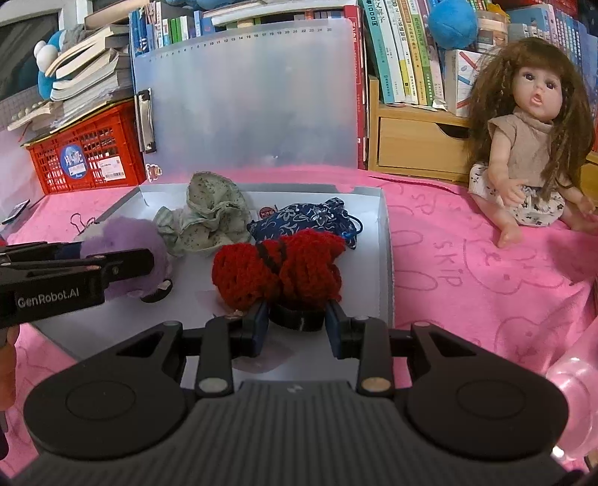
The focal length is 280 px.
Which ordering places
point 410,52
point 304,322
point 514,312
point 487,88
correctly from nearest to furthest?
point 304,322 < point 514,312 < point 487,88 < point 410,52

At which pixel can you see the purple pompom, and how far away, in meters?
(127, 243), 0.183 meters

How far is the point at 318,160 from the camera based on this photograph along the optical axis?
14.49 inches

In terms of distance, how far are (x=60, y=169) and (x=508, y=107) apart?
810 millimetres

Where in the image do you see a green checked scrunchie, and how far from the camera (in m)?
[209, 221], 0.225 m

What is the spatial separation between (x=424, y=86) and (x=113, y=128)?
19.91 inches

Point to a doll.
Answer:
(531,138)

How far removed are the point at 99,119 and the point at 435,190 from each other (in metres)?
0.534

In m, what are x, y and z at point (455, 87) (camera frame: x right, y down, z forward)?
(0.218, -0.207, 0.294)

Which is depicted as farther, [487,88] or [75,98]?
[75,98]

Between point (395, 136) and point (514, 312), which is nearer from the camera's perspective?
point (514, 312)

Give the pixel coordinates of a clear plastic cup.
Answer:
[576, 393]

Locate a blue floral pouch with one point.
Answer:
(310, 221)

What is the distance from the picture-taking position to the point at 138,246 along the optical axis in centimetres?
18.4

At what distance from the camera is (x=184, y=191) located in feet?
1.013

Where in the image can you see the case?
[385, 262]

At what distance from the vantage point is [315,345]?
6.53 inches

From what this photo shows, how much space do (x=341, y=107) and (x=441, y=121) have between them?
14.0 cm

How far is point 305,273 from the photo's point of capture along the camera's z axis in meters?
0.165

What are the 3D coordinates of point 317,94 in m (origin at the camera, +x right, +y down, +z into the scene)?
(0.027, -0.186, 0.325)

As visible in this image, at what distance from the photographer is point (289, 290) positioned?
0.163 metres

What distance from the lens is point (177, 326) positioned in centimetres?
8.5

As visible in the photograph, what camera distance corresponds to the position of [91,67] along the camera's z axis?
0.301m
